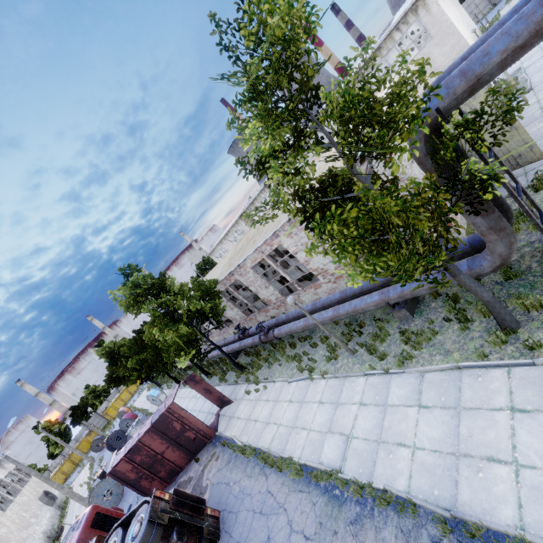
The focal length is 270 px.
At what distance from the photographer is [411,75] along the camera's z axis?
163 inches

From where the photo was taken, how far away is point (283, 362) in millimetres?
14672

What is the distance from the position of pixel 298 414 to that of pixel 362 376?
10.4ft

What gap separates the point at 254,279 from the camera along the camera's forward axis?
18.4 meters

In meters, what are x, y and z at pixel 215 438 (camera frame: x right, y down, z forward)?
(-3.03, 9.09, 14.80)

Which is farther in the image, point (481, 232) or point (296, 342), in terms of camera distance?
point (296, 342)

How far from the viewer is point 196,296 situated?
642 inches

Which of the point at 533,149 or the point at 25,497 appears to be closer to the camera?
the point at 533,149

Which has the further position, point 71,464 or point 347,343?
point 71,464

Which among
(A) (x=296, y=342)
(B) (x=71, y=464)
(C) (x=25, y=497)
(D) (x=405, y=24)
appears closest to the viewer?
(A) (x=296, y=342)

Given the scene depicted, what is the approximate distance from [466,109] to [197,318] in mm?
16196

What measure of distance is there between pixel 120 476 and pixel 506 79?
33.3 m

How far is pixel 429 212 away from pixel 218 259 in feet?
190

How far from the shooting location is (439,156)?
5.40 metres

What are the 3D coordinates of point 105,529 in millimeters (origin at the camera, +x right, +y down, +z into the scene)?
(-8181, 12700, 13391)

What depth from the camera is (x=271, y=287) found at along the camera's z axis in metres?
18.1

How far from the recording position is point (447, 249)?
5.46 meters

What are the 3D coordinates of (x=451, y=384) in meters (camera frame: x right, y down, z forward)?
(4.50, 2.83, 6.77)

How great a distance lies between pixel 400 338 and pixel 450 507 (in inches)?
185

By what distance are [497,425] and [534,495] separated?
1193mm

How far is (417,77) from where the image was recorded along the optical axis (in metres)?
4.09

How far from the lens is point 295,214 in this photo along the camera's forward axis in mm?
5637

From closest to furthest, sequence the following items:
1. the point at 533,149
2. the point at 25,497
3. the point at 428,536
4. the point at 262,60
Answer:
the point at 262,60
the point at 428,536
the point at 533,149
the point at 25,497
